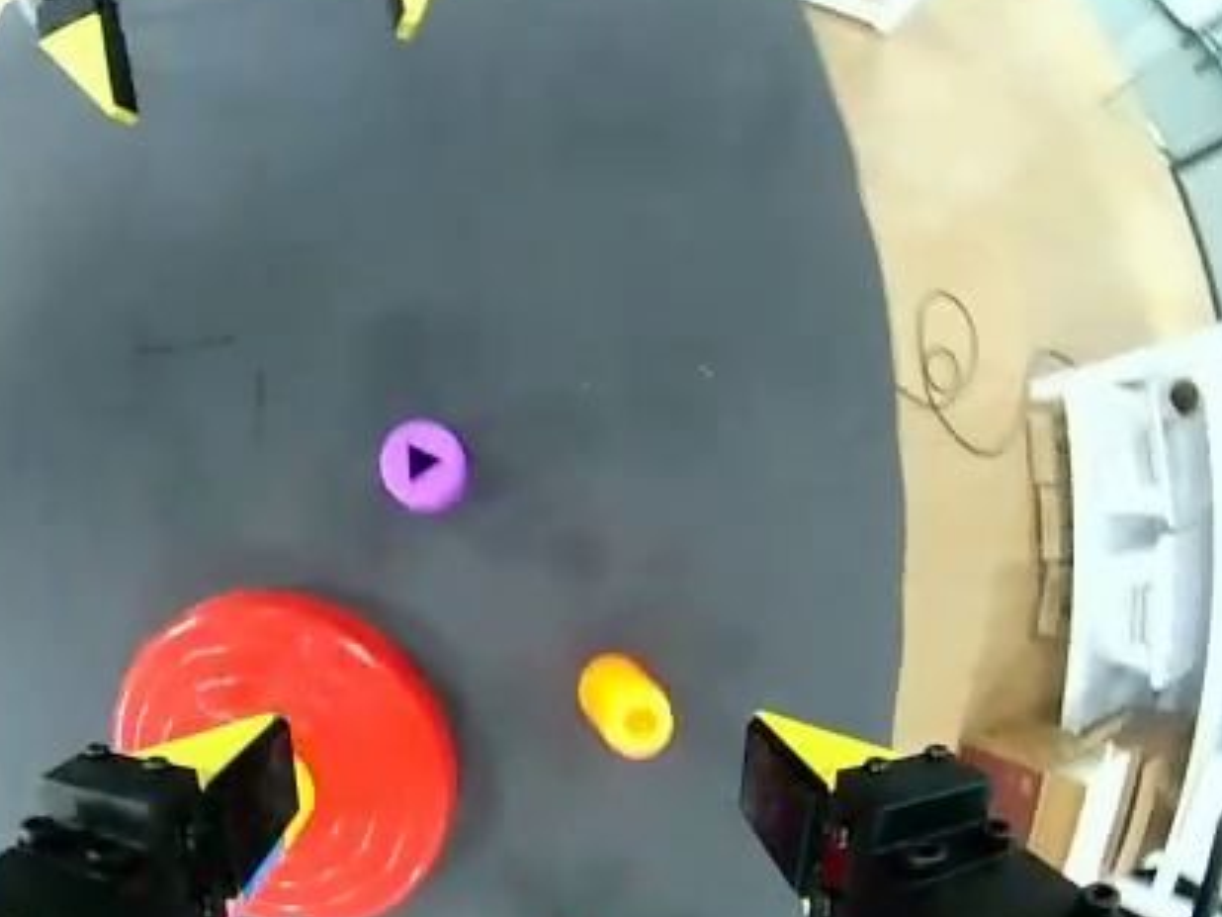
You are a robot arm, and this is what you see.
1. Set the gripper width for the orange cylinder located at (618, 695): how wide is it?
30 mm
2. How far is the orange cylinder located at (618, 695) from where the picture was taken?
245 mm
